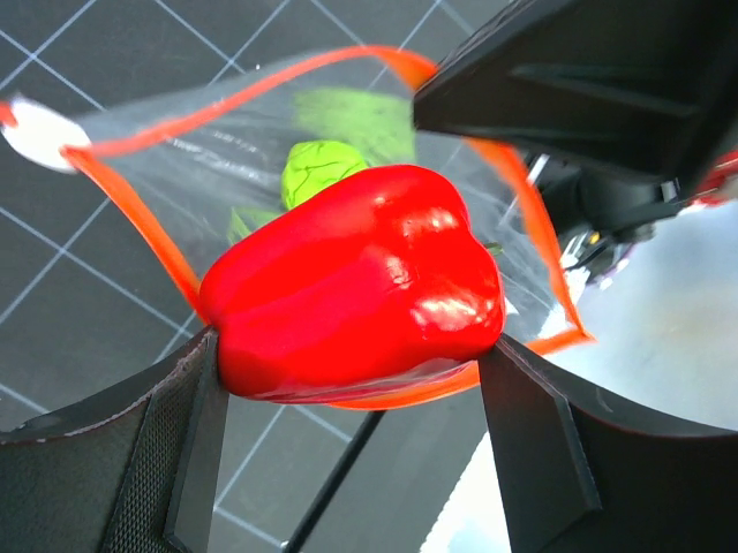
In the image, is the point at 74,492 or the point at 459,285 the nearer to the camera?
the point at 74,492

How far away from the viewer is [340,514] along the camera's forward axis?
1.334ft

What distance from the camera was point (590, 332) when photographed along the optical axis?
51.4 centimetres

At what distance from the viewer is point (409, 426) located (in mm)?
434

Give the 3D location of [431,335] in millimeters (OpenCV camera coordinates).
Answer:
(15, 14, 113)

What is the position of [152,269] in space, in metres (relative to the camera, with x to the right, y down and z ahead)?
(-0.178, -0.008, 0.370)

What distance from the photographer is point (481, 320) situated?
0.382ft

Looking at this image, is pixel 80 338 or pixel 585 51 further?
pixel 80 338

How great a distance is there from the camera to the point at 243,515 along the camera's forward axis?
1.251 ft

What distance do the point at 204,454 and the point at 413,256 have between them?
0.069 meters

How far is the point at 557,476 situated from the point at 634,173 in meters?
0.096

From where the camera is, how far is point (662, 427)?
64 mm

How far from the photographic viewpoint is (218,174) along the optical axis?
0.382m

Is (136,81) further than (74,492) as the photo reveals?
Yes

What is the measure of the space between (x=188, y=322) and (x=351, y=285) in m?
0.302

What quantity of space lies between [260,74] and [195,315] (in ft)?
0.730

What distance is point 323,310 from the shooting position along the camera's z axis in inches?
4.57

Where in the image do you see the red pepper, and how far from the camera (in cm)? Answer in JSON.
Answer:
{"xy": [358, 294], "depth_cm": 11.4}
